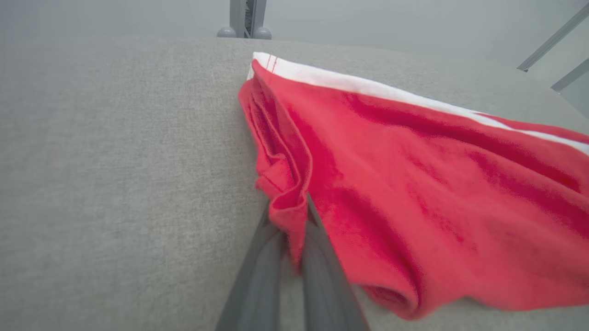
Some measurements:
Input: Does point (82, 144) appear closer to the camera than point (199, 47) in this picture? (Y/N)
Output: Y
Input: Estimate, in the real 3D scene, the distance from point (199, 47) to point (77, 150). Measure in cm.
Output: Approx. 13.7 cm
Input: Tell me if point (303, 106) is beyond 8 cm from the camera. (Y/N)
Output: Y
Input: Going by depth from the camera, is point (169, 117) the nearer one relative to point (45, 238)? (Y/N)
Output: N
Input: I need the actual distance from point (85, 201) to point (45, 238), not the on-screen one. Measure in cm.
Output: Approx. 2.1 cm
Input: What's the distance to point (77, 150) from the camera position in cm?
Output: Approx. 11.7 cm
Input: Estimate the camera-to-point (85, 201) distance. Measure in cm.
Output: Approx. 10.4 cm
